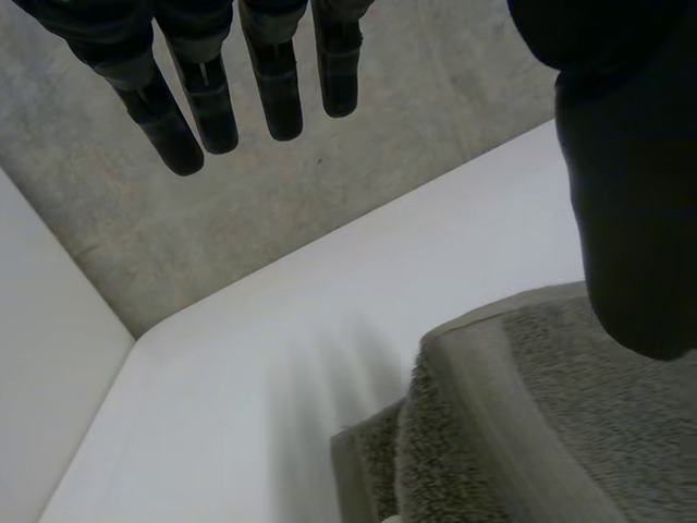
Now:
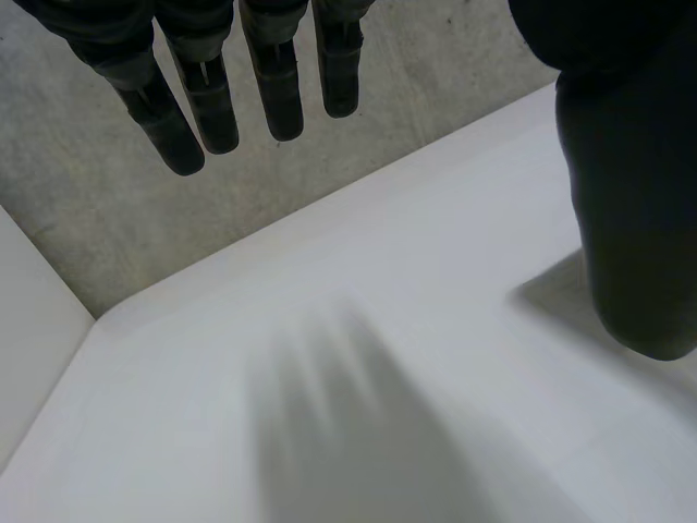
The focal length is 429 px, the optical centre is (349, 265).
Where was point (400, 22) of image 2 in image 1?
[446, 31]
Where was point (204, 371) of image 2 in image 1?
[250, 408]
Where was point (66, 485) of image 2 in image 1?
out of view
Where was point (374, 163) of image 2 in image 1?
[417, 179]
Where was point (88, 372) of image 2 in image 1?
[129, 399]
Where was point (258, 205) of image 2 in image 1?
[298, 223]
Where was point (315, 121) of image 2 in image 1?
[357, 137]
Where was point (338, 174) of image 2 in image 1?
[380, 190]
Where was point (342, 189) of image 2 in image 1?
[385, 205]
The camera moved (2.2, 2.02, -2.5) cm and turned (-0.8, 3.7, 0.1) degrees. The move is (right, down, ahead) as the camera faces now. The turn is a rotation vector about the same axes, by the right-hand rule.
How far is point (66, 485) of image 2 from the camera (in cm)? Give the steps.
In image 1: out of view, so can't triangulate
Depth by eye: about 29.7 cm
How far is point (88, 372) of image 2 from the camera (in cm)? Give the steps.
In image 1: (129, 399)
Lens distortion: small
Without the rotation = (129, 399) rotated by (0.8, -3.7, -0.1) degrees = (94, 398)
Parallax in y = 398 - 372 = 26 px
Pixels from centre = 398 - 265 = 133 px
Depth = (focal length * move down - pixels from centre * move ahead) / parallax = (429 * 2.02 - 133 * (-2.5)) / 26 = (866.58 - (-332.5)) / 26 = 1199.08 / 26 = 46.1 cm
